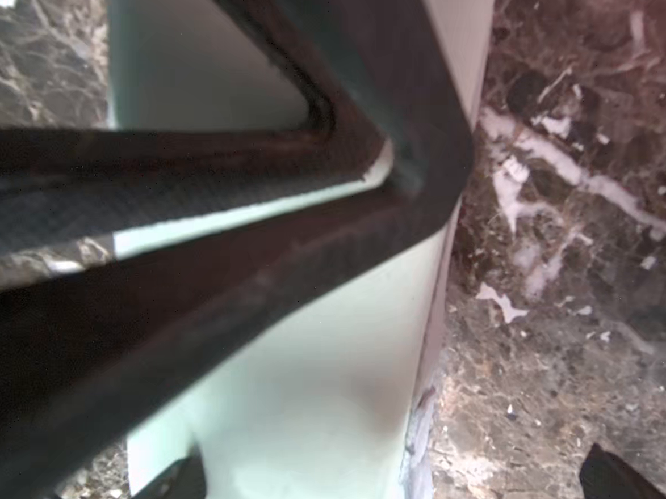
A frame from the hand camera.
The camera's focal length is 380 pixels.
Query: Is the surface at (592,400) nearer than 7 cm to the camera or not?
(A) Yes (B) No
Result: B
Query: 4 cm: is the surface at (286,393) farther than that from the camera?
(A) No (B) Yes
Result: B
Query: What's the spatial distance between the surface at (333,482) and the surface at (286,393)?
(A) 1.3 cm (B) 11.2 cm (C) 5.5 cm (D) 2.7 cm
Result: D
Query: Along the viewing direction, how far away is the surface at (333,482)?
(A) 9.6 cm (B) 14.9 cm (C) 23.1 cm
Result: A
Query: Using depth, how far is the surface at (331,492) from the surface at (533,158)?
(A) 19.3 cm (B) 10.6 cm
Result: B
